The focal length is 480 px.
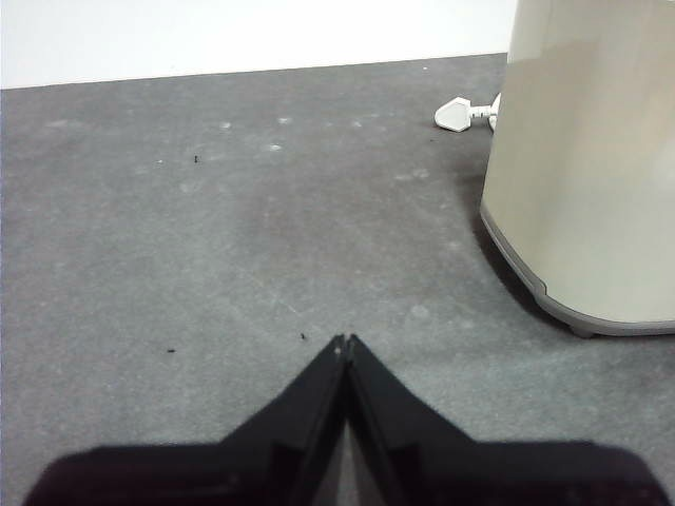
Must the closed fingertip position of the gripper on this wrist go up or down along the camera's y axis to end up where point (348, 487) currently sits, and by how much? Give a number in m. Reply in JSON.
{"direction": "down", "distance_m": 0.073}

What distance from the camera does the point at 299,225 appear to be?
367 mm

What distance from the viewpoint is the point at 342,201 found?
0.394m

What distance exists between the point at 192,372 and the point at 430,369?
0.126 meters

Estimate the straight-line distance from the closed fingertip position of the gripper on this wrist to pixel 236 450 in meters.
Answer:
0.077

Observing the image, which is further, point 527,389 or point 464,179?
point 464,179

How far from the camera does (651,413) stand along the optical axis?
230 millimetres

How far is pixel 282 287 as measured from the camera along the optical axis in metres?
0.309

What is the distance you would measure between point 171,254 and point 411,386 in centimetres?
19.4

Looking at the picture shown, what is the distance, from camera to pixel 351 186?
415mm

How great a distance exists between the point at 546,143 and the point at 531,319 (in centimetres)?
10.3

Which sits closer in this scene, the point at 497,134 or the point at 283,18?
the point at 497,134

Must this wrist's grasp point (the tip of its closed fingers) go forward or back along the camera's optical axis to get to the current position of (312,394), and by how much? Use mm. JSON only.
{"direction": "back", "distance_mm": 38}

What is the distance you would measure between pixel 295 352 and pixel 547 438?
0.432ft

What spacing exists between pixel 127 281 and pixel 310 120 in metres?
0.295

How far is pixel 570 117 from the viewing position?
22.1 centimetres

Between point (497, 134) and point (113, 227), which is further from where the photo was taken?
point (113, 227)

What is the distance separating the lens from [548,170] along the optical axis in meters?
0.243

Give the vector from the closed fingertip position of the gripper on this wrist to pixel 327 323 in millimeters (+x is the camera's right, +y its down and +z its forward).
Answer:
(-11, 14, 150)

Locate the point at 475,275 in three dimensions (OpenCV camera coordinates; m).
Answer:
(0.085, 0.014, 0.316)

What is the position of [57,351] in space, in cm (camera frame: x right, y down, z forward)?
(-16.0, 5.5, 26.8)

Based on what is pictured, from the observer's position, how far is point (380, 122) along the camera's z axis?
1.726ft

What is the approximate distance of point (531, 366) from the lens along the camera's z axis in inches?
10.02

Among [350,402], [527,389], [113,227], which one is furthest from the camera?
[113,227]

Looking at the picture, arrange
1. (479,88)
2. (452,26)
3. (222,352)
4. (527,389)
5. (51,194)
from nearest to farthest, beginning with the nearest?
1. (527,389)
2. (222,352)
3. (51,194)
4. (479,88)
5. (452,26)

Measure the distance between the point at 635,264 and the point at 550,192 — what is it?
2.03 inches

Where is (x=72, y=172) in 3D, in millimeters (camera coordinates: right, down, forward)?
(-251, -75, 442)
